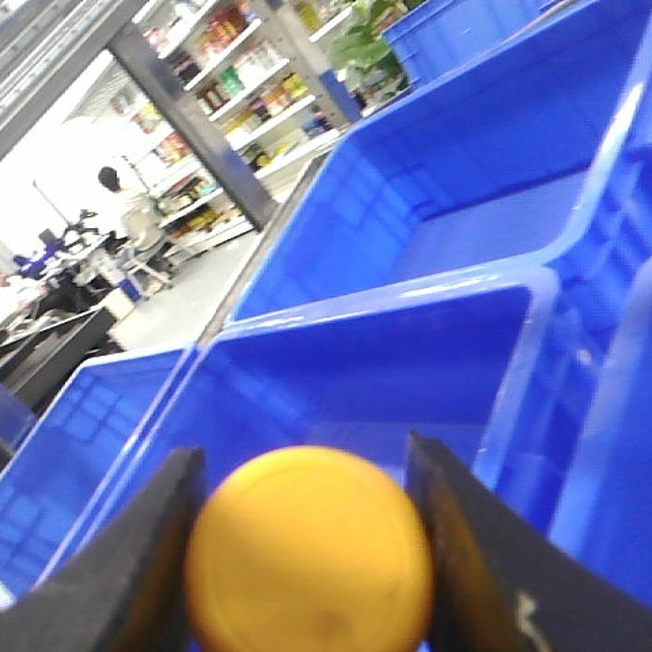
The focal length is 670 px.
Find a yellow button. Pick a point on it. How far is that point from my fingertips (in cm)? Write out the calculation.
Where the fingertips would meet: pixel (310, 494), depth ≈ 11.7 cm
Yellow button: pixel (307, 560), depth ≈ 9.5 cm
Ahead = object depth - fingertip depth = 9.5 - 11.7 = -2.2 cm
Right of the fingertips ≈ -0.1 cm
Down from the fingertips ≈ 0.3 cm
Distance = √(ahead² + right² + down²) = √((-2.2)² + (-0.1)² + 0.3²) = 2.2 cm
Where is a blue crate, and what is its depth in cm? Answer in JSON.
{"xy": [645, 503], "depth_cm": 29.3}
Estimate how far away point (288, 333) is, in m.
0.60
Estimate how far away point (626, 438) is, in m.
0.29
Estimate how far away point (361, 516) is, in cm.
9.8
